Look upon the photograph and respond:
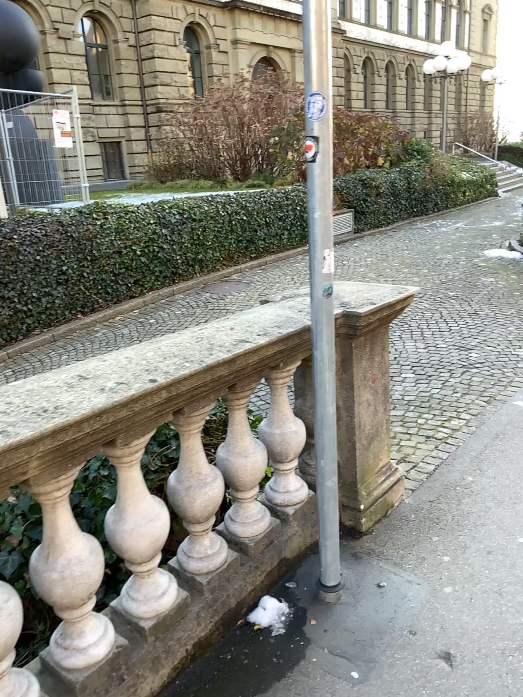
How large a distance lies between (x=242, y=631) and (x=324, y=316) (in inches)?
45.7

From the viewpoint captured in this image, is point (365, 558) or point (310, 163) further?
point (365, 558)

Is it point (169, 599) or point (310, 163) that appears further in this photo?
point (169, 599)

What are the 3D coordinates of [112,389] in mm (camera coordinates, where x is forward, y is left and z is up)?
(1456, 376, -123)

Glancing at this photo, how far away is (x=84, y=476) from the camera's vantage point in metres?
2.15

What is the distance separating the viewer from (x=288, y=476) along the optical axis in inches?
96.9

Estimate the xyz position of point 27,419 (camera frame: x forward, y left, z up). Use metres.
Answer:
(1.30, 0.53, -0.18)

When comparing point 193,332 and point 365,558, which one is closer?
point 193,332

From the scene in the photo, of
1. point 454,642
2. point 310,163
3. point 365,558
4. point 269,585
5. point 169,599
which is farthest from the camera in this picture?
point 365,558

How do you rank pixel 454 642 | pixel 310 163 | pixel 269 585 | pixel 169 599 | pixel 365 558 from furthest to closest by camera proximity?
pixel 365 558, pixel 269 585, pixel 454 642, pixel 169 599, pixel 310 163

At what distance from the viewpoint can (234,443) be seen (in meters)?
2.12

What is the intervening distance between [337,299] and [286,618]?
1243 millimetres

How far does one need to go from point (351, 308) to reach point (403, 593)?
113 centimetres

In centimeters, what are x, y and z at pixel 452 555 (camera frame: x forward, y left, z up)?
(243, -81, -91)

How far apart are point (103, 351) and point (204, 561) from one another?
0.85 metres

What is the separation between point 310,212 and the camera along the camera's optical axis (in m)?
1.75

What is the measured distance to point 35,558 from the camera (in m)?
1.53

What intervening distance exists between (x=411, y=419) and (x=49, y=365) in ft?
9.16

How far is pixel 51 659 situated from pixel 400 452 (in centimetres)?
226

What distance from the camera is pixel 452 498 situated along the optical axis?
9.37ft

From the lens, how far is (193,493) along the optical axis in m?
1.96

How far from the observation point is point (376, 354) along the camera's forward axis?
8.57 feet

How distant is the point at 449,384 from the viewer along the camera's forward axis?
14.5ft
